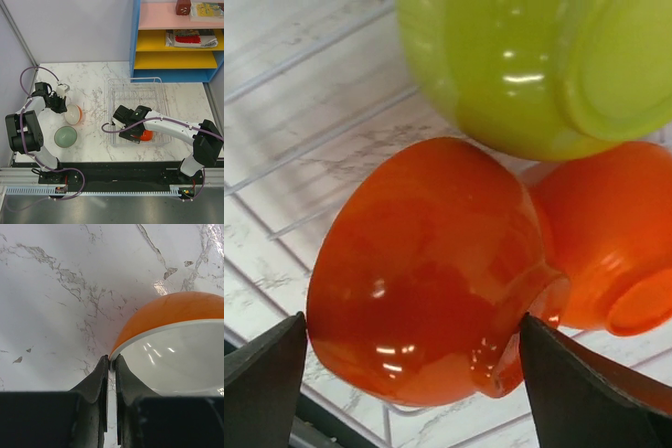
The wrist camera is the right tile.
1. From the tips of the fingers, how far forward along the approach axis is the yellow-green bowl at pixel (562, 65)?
Still 2.6cm.
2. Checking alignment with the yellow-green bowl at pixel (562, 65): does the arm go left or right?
Right, as far as I can tell.
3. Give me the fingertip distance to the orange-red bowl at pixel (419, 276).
Close to 2.9cm.
